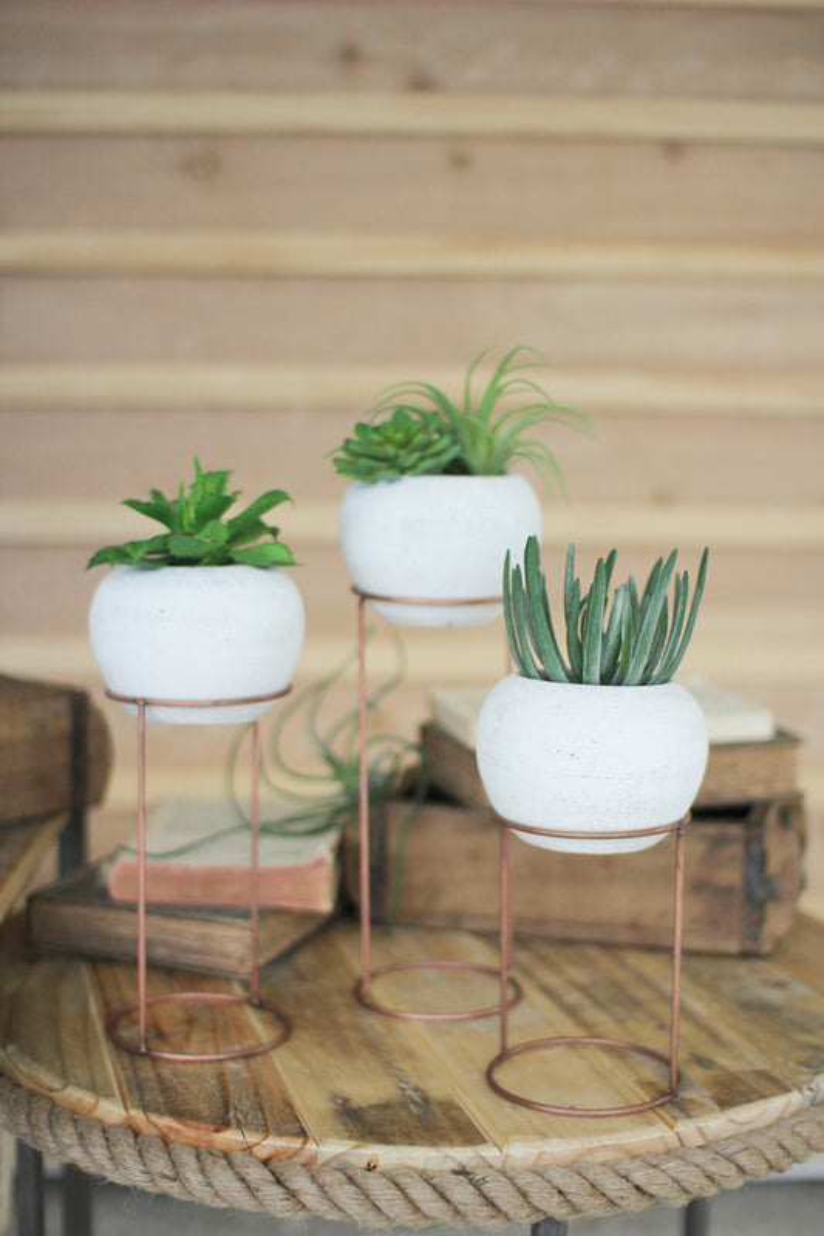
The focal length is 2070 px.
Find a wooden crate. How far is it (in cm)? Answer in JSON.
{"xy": [594, 882], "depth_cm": 137.5}
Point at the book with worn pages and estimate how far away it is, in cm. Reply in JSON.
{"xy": [166, 927], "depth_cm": 133.0}
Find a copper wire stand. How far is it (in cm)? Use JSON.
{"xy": [365, 850], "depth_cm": 130.3}
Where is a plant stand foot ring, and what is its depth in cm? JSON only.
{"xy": [580, 1043], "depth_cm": 122.2}
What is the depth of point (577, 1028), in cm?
124.2
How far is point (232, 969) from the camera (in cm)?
131.5
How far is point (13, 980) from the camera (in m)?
1.317
